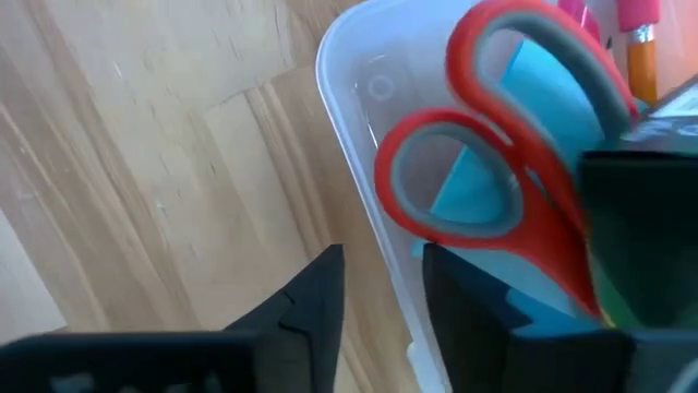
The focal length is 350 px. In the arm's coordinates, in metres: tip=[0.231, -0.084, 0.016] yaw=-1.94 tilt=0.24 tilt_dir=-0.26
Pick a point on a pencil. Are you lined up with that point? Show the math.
Pencil: at (644, 60)
Going straight down, the gripper lands at: (386, 237)
Gap right in the picture ≈ 0.087 m
Gap up in the picture ≈ 0.064 m
Picture right, in the arm's axes = (cos(yaw), sin(yaw)) = (cos(-1.94), sin(-1.94)) = (-0.361, -0.933)
Picture up, in the arm's axes = (-sin(yaw), cos(yaw)) = (0.933, -0.361)
Move = gap right × picture right + gap up × picture up = 0.087 × (-0.361, -0.933) + 0.064 × (0.933, -0.361) = (0.028, -0.104) m
Target = tip + move = (0.231, -0.084) + (0.028, -0.104) = (0.259, -0.188) m
Length of the move = √(0.028² + (-0.104)²) = 0.108 m
Lined up (within 0.02 m)? 0.108 ≥ 0.02, so no
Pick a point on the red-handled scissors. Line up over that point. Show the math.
Red-handled scissors: at (492, 153)
Going straight down, the gripper lands at: (386, 237)
Gap right in the picture ≈ 0.030 m
Gap up in the picture ≈ 0.032 m
Picture right, in the arm's axes = (cos(yaw), sin(yaw)) = (cos(-1.94), sin(-1.94)) = (-0.361, -0.933)
Picture up, in the arm's axes = (-sin(yaw), cos(yaw)) = (0.933, -0.361)
Move = gap right × picture right + gap up × picture up = 0.030 × (-0.361, -0.933) + 0.032 × (0.933, -0.361) = (0.019, -0.040) m
Target = tip + move = (0.231, -0.084) + (0.019, -0.040) = (0.250, -0.124) m
Length of the move = √(0.019² + (-0.040)²) = 0.044 m
Lined up before moving (within 0.02 m)? 0.044 ≥ 0.02, so no
